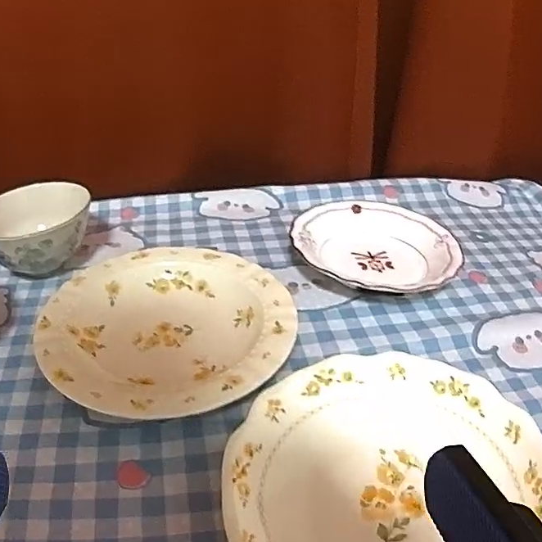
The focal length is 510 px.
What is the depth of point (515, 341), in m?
0.40
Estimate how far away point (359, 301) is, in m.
0.46
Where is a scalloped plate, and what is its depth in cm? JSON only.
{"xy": [383, 482], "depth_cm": 29.4}
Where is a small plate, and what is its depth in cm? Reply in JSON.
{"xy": [375, 257], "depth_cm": 50.6}
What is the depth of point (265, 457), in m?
0.30
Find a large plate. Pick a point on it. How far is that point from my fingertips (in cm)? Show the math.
Where the fingertips would meet: pixel (219, 445), depth ≈ 12.9 cm
Large plate: pixel (166, 331), depth ≈ 42.1 cm
Ahead = object depth - fingertip depth = 42.1 - 12.9 = 29.2 cm
Right of the fingertips ≈ -4.2 cm
Down from the fingertips ≈ -1.6 cm
Distance = sqrt(ahead^2 + right^2 + down^2) = sqrt(29.2^2 + (-4.2)^2 + (-1.6)^2) = 29.5 cm
